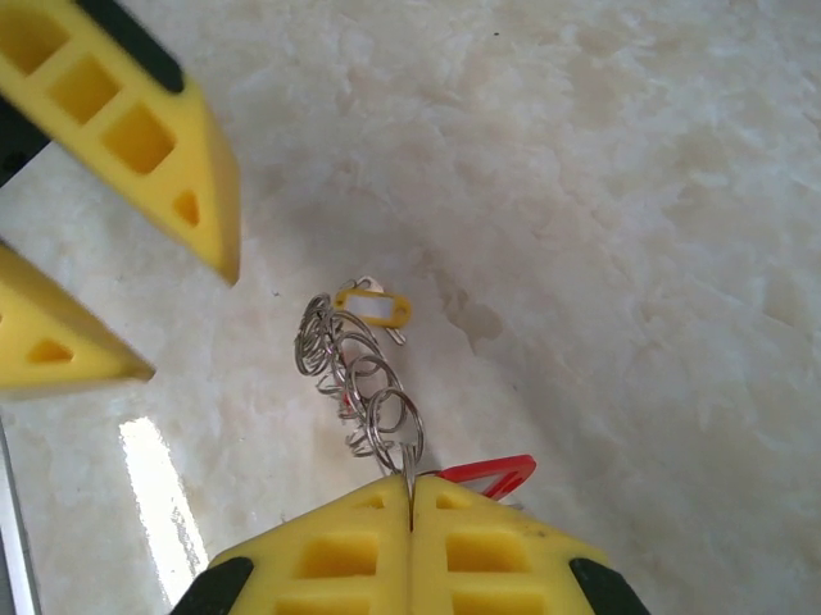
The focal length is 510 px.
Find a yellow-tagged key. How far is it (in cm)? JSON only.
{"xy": [386, 310], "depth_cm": 31.6}
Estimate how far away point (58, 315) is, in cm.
9.2
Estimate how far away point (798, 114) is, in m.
0.381
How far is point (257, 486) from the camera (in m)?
0.278
